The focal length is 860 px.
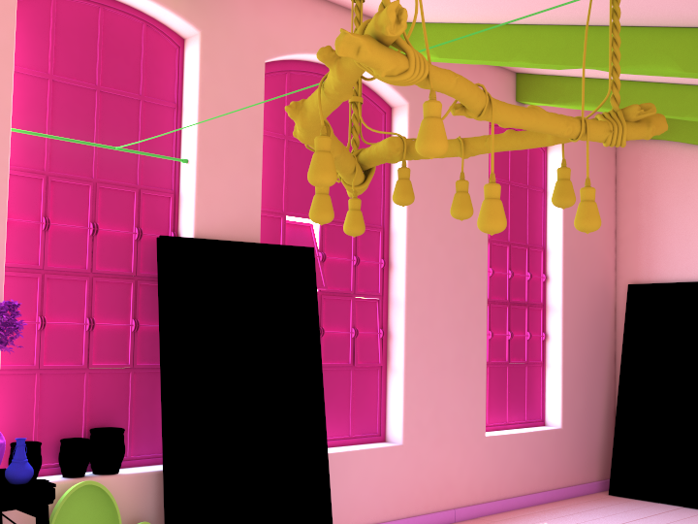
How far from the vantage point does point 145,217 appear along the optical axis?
5.70m

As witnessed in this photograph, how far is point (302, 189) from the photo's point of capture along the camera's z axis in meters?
6.65

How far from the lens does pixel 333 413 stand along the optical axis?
675 cm

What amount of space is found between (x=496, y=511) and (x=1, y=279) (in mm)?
4879

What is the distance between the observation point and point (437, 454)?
7241mm

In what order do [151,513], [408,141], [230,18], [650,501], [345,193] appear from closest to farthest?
[408,141]
[151,513]
[230,18]
[345,193]
[650,501]

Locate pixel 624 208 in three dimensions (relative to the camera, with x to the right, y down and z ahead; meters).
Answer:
(3.01, -0.59, 9.37)

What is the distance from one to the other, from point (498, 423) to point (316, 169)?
229 inches

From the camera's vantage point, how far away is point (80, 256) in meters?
5.37

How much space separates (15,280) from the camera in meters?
5.08

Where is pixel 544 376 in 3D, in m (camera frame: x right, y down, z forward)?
(1.99, 1.16, 8.72)

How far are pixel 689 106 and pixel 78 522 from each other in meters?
5.52

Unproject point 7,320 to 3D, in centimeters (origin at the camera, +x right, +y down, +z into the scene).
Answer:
(-175, 30, 442)

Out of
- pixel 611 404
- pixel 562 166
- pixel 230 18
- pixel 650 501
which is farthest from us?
pixel 611 404

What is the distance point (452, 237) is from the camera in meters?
7.50

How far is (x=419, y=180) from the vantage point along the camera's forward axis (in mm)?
7241

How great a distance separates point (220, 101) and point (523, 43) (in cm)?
212

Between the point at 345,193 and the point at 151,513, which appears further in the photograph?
the point at 345,193

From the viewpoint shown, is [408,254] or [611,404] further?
[611,404]

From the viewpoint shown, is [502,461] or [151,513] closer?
[151,513]

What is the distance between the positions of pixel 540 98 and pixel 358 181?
446 centimetres

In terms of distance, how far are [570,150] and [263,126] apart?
3.98 m

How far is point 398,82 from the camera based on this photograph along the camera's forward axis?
8.59 feet
